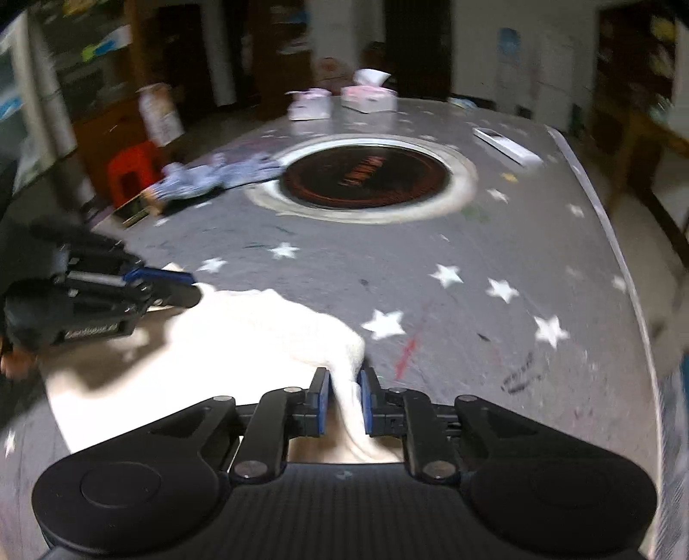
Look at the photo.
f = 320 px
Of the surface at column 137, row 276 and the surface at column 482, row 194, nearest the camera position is the surface at column 137, row 276.
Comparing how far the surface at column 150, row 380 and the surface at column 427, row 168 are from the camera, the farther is the surface at column 427, row 168.
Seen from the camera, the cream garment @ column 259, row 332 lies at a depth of 0.184 meters.
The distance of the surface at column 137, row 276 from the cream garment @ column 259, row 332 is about 0.096 meters.
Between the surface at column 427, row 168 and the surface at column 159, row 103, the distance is 2.093 meters.
